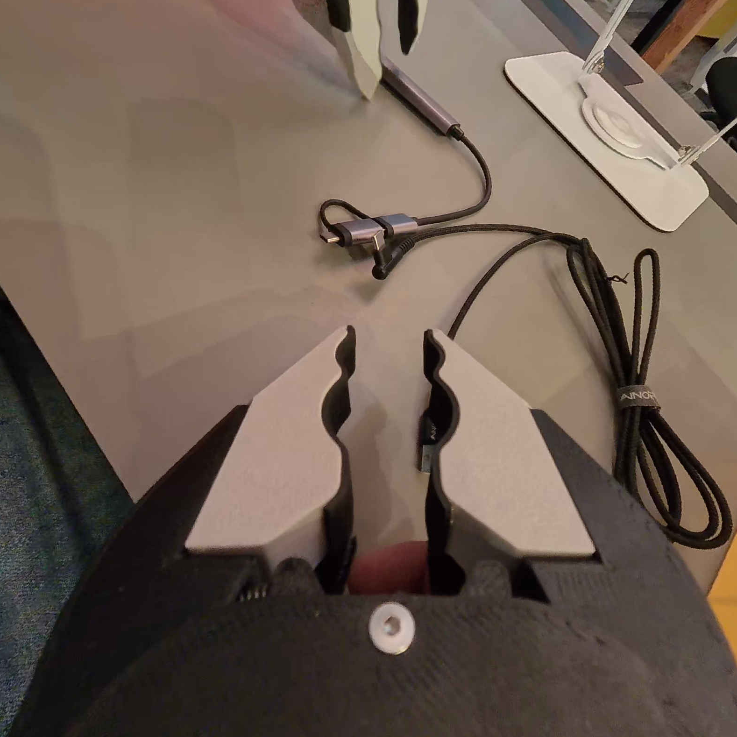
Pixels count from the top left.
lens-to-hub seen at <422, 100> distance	266 mm
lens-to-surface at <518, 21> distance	418 mm
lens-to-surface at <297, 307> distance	180 mm
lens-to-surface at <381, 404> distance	172 mm
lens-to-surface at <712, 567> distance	189 mm
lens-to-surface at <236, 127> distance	215 mm
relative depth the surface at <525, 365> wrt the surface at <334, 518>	137 mm
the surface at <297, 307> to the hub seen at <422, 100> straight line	197 mm
